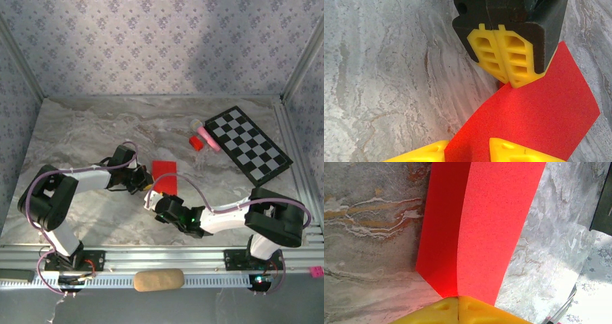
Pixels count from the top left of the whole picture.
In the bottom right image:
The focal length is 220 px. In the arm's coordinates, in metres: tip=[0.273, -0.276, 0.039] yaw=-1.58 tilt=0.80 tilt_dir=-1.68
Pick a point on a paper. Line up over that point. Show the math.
Paper: at (494, 194)
Where the gripper would land: (420, 278)
Offset right in the picture ≈ 0.029 m
Offset up in the picture ≈ 0.043 m
Picture right, in the arm's axes = (cos(yaw), sin(yaw)) = (cos(-1.58), sin(-1.58)) = (-0.009, -1.000)
Picture up, in the arm's axes = (-sin(yaw), cos(yaw)) = (1.000, -0.009)
Move = offset right · picture right + offset up · picture up = 0.029 · (-0.009, -1.000) + 0.043 · (1.000, -0.009) = (0.043, -0.029) m
Target = tip + move = (0.273, -0.276) + (0.043, -0.029) = (0.316, -0.305) m
Length of the move = √(0.043² + (-0.029)²) = 0.052 m
Lined up before the move (within 0.02 m)? 0.052 ≥ 0.02, so no
